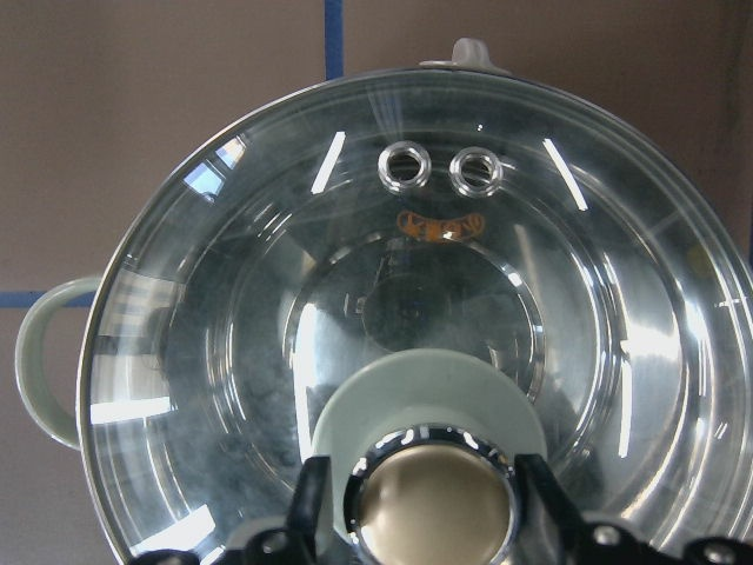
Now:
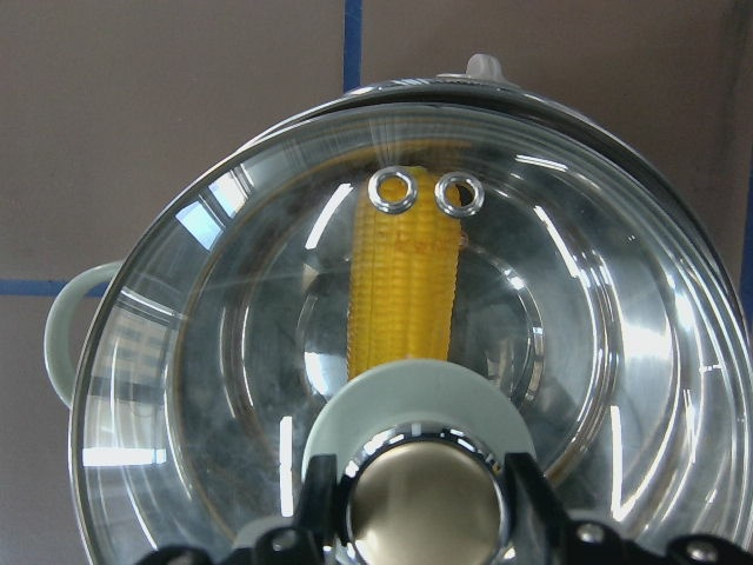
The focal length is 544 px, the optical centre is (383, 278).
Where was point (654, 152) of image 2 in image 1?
[655, 134]
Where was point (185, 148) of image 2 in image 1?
[163, 149]
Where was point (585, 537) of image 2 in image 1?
on the gripper
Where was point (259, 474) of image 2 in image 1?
[250, 490]
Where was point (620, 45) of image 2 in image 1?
[616, 21]
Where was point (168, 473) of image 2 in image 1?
[152, 495]
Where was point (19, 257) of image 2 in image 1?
out of view
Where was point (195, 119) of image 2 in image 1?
[173, 117]
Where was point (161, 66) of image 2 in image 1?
[134, 63]
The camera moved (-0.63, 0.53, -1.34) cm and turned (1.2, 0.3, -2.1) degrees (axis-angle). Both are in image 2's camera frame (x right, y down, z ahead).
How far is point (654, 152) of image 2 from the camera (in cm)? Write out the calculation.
In image 1: (655, 134)
Lens distortion: small
Corrected for the turn = (655, 134) rotated by (-1.2, -0.3, 2.1) degrees = (655, 156)
Parallax in y = 156 - 152 = 4 px, too small to triangulate
Depth by eye ≈ 31.5 cm
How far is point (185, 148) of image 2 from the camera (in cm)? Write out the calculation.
In image 1: (163, 149)
Lens distortion: small
Corrected for the turn = (163, 149) rotated by (-1.2, -0.3, 2.1) degrees = (165, 153)
Parallax in x = 165 - 185 = -20 px
Pixels from centre = 165 - 383 = -218 px
Depth = (focal length × move right - pixels from centre × move ahead) / parallax = (544 × (-0.63) - (-218) × (-1.34)) / (-20) = (-342.72 - 292.12) / (-20) = -634.84 / (-20) = 31.7 cm
